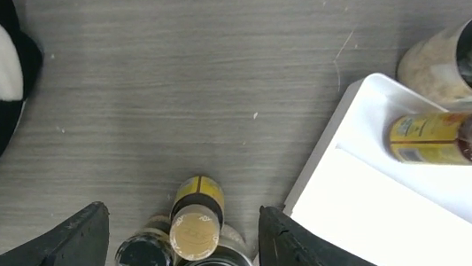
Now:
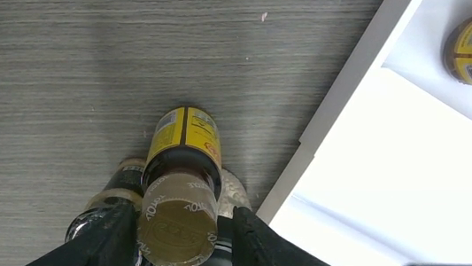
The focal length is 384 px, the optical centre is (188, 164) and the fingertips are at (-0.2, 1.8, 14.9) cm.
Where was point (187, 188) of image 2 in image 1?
[199, 210]
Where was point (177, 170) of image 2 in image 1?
[194, 204]
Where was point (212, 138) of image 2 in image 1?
[218, 194]
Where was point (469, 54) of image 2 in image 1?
[397, 141]
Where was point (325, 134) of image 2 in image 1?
[299, 195]
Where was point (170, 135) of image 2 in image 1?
[189, 189]
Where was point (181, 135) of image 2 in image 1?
[196, 187]
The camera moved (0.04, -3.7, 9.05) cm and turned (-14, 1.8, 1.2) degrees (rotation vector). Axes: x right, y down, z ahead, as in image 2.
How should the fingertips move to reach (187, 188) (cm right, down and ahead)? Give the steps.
In image 1: (199, 210)
Lens distortion: small
Without the rotation = (199, 210) rotated by (14, -1.8, -1.2) degrees = (187, 116)
Disparity in y = 116 - 188 = -72 px
Pixels from centre = 116 - 164 = -48 px
Depth = (focal length * move down - pixels from centre * move ahead) / disparity = (384 * (-3.7) - (-48) * 9.05) / (-72) = (-1420.8 - (-434.4)) / (-72) = -986.4 / (-72) = 13.7 cm
Right of the camera = (x - centre x) * depth / focal length = (187 - 188) * 13.7 / 384 = 0.0 cm
Down from the camera = (y - centre y) * depth / focal length = (188 - 164) * 13.7 / 384 = 0.9 cm
From the fingertips = (right, down, depth) - fingertips = (0.0, 0.9, 13.7) - (-0.2, 1.8, 14.9) = (0.2, -0.9, -1.2) cm
Between the fingers? maybe
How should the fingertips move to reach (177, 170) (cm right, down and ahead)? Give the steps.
In image 1: (194, 204)
Lens distortion: small
Without the rotation = (194, 204) rotated by (14, -1.8, -1.2) degrees = (182, 110)
Disparity in y = 110 - 170 = -60 px
Pixels from centre = 110 - 164 = -54 px
Depth = (focal length * move down - pixels from centre * move ahead) / disparity = (384 * (-3.7) - (-54) * 9.05) / (-60) = (-1420.8 - (-488.7)) / (-60) = -932.1 / (-60) = 15.5 cm
Right of the camera = (x - centre x) * depth / focal length = (177 - 188) * 15.5 / 384 = -0.4 cm
Down from the camera = (y - centre y) * depth / focal length = (170 - 164) * 15.5 / 384 = 0.2 cm
From the fingertips = (right, down, depth) - fingertips = (-0.4, 0.2, 15.5) - (-0.2, 1.8, 14.9) = (-0.2, -1.6, 0.6) cm
Between the fingers? no
